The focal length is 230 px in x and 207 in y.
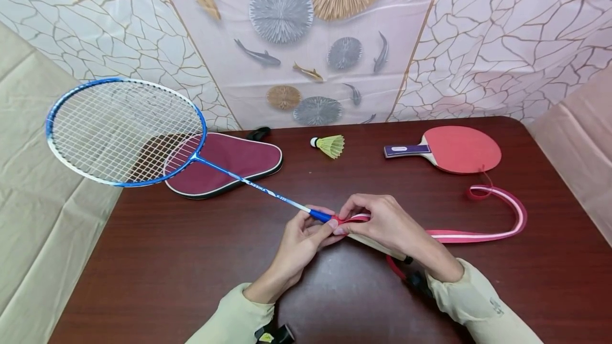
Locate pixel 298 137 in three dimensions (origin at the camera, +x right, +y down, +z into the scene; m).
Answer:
(-0.006, -0.101, 0.627)

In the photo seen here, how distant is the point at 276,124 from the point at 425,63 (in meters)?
0.368

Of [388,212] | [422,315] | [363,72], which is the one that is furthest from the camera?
[363,72]

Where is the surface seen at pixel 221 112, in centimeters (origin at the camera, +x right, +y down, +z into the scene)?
(-20.2, -16.7, 58.6)

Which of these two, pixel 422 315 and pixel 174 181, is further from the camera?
pixel 174 181

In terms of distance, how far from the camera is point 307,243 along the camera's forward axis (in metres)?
0.345

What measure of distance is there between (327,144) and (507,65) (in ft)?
1.234

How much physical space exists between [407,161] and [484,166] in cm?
14.7

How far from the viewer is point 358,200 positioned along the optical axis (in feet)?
1.175

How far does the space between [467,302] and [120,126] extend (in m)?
0.580

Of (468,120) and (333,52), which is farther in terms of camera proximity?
(468,120)

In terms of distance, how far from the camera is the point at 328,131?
0.638m

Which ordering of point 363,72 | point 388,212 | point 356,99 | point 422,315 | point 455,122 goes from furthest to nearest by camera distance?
point 455,122 → point 356,99 → point 363,72 → point 422,315 → point 388,212

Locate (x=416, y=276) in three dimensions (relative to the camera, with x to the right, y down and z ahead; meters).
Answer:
(0.187, 0.187, 0.371)

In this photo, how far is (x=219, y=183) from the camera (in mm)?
553

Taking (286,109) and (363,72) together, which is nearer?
(363,72)

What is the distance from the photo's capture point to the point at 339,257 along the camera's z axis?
1.460ft

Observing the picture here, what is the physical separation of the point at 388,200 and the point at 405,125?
36.3 cm

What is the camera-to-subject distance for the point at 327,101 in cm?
53.6

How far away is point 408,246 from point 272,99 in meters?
0.424

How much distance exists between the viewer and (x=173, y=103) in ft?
1.353

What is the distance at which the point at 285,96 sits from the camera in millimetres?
518

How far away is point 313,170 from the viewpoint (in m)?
0.562
